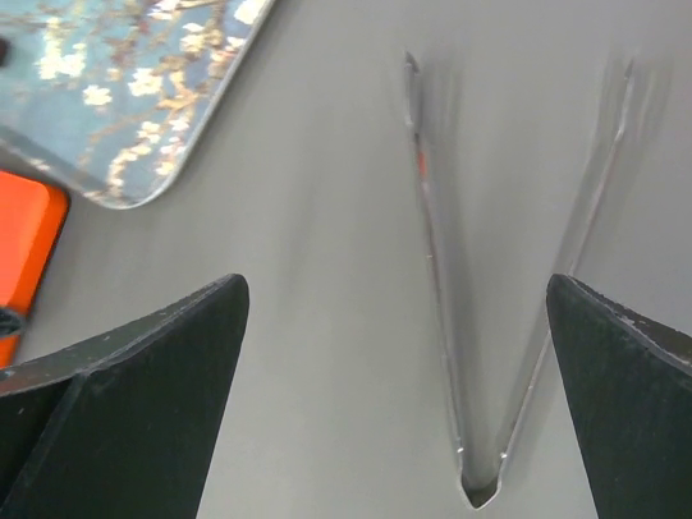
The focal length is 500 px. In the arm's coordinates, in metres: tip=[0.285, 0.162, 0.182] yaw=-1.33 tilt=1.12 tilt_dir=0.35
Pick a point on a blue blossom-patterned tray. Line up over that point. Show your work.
Blue blossom-patterned tray: at (134, 7)
Going straight down, the gripper lands at: (461, 312)
Offset right in the image ≈ -0.254 m
Offset up in the image ≈ 0.240 m
Image right, in the arm's axes = (cos(yaw), sin(yaw)) = (cos(-1.33), sin(-1.33)) = (0.238, -0.971)
Image up, in the arm's axes = (-sin(yaw), cos(yaw)) = (0.971, 0.238)
Move = offset right · image right + offset up · image up = -0.254 · (0.238, -0.971) + 0.240 · (0.971, 0.238) = (0.173, 0.304) m
Goal = tip + move = (0.285, 0.162) + (0.173, 0.304) = (0.458, 0.466) m
Distance to move = √(0.173² + 0.304²) = 0.350 m
Lined up before the move (within 0.02 m)? 0.350 ≥ 0.02, so no
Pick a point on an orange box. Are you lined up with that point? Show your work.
Orange box: at (32, 206)
Going straight down, the gripper lands at: (461, 312)
Offset right in the image ≈ -0.326 m
Offset up in the image ≈ 0.080 m
Image right, in the arm's axes = (cos(yaw), sin(yaw)) = (cos(-1.33), sin(-1.33)) = (0.238, -0.971)
Image up, in the arm's axes = (-sin(yaw), cos(yaw)) = (0.971, 0.238)
Move = offset right · image right + offset up · image up = -0.326 · (0.238, -0.971) + 0.080 · (0.971, 0.238) = (0.000, 0.336) m
Goal = tip + move = (0.285, 0.162) + (0.000, 0.336) = (0.285, 0.498) m
Distance to move = √(0.000² + 0.336²) = 0.336 m
Lined up (within 0.02 m)? 0.336 ≥ 0.02, so no
